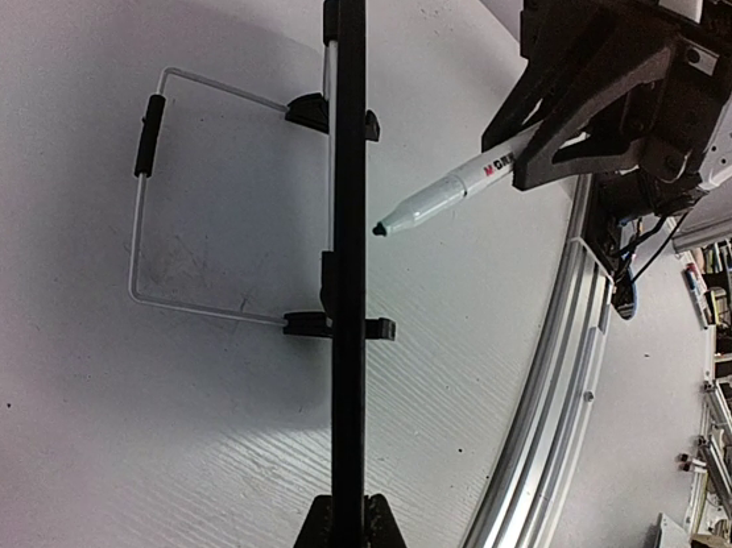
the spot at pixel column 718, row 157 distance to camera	38.8 centimeters
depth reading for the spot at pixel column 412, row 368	32.4 centimeters
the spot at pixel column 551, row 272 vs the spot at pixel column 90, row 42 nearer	the spot at pixel column 90, row 42
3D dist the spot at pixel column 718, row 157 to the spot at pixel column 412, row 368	42.0 centimeters
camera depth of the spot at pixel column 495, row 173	13.7 centimeters
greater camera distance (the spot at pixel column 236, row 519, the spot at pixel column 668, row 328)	the spot at pixel column 668, row 328
